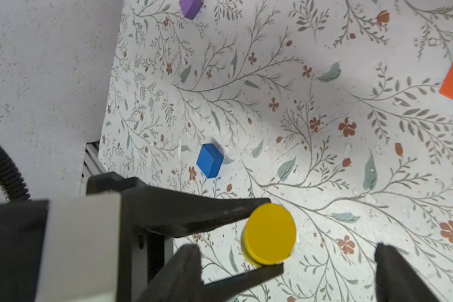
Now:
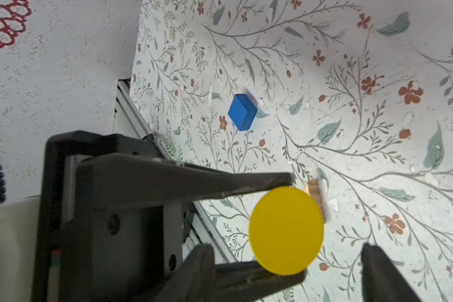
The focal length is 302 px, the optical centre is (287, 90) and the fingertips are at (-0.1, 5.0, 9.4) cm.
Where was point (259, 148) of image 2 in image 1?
[227, 193]
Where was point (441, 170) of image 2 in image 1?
[376, 189]
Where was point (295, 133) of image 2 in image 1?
[258, 174]
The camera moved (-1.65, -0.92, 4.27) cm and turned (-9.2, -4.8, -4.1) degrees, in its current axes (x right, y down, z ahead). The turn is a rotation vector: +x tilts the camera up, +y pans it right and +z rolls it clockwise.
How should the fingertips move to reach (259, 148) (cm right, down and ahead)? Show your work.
Same point in image 1: (227, 193)
Lens distortion: small, but non-square pixels can throw off triangulation
Depth ≈ 35.0 cm
Right of the camera ≈ -3.2 cm
Down from the camera ≈ 6.3 cm
From the fingertips = (right, down, depth) - fingertips = (-3.2, 6.3, 35.0) - (-0.1, 5.0, 9.4) = (-3.1, 1.3, 25.6) cm
Is that point where the fingertips would close? no
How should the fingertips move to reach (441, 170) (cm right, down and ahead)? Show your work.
Same point in image 1: (376, 189)
Lens distortion: small
With the camera's turn undone = (376, 189) rotated by (9.2, 4.8, 4.1) degrees = (394, 146)
Shift in x = 394 - 441 = -47 px
Pixels from centre = 394 - 287 = 107 px
Depth = (focal length × move right - pixels from centre × move ahead) / shift = (302 × (-1.65) - 107 × 4.27) / (-47) = (-498.3 - 456.89) / (-47) = -955.19 / (-47) = 20.3 cm
Right of the camera ≈ 10.4 cm
Down from the camera ≈ 5.0 cm
From the fingertips = (right, down, depth) - fingertips = (10.4, 5.0, 20.3) - (-0.1, 5.0, 9.4) = (10.5, 0.0, 10.9) cm
Is that point where the fingertips would close? no
